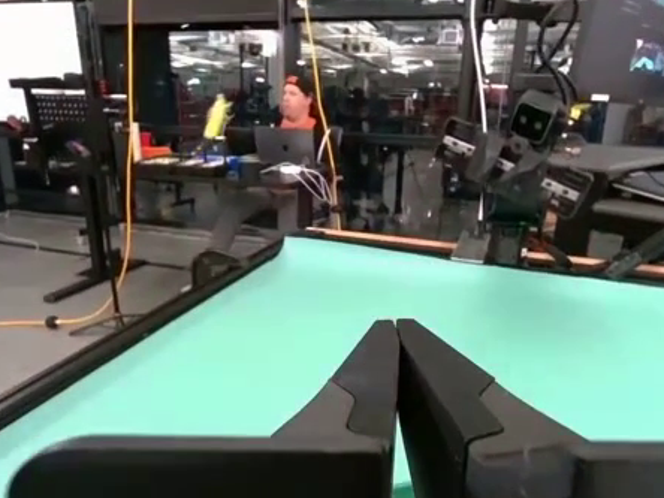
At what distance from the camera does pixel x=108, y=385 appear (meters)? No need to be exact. Approximately 0.43m.
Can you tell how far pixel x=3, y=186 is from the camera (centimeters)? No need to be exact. About 447cm.
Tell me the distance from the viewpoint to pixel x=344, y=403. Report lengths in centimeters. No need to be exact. 7cm, roughly.
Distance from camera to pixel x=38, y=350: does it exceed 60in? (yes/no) yes
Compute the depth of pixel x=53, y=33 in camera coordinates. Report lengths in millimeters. Its depth is about 3542mm.
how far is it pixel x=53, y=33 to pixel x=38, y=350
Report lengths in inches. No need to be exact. Around 99in, point to point.
